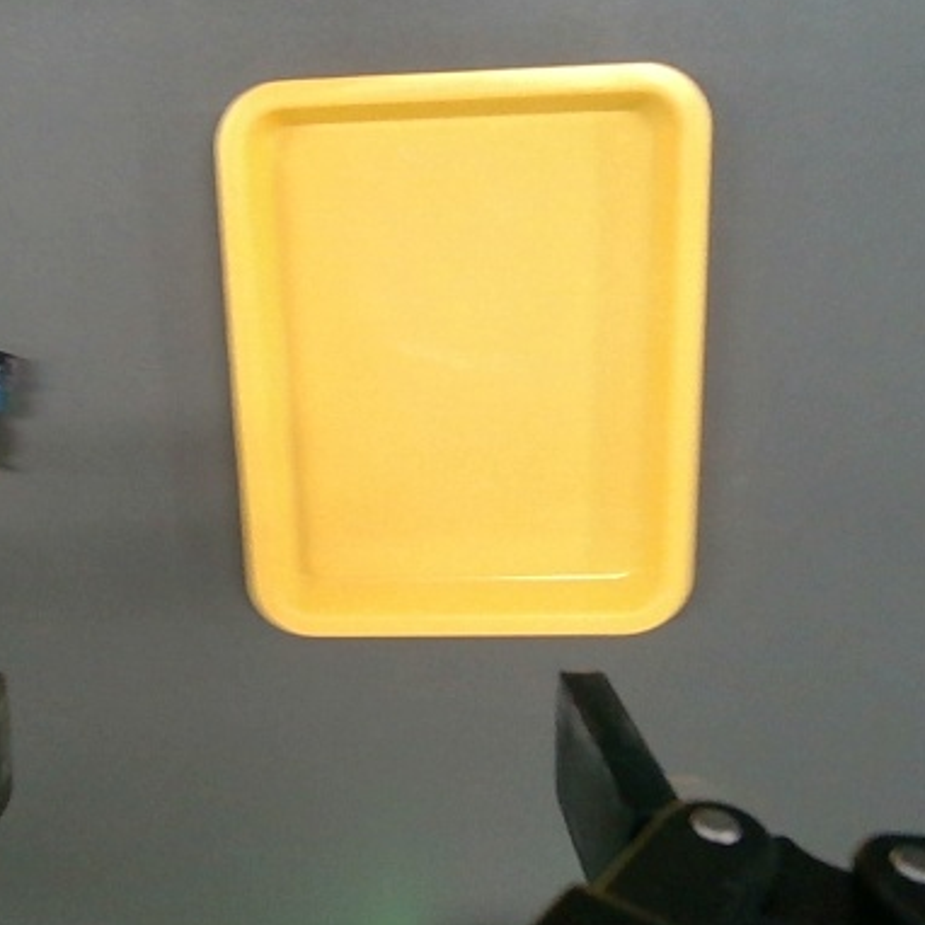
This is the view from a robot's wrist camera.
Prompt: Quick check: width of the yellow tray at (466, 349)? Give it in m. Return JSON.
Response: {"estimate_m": 0.268}

